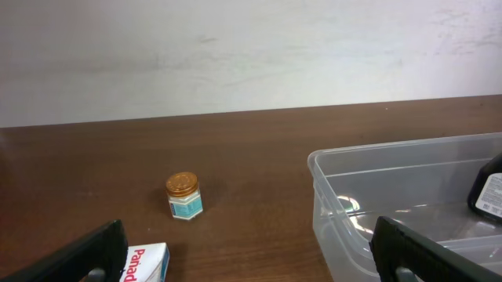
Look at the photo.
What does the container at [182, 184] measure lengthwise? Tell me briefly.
Somewhere around 6.0 centimeters.
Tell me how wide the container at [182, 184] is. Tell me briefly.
It measures about 3.6 centimeters.
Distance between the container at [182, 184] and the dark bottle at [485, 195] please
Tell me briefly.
It comes to 35.9 centimeters.
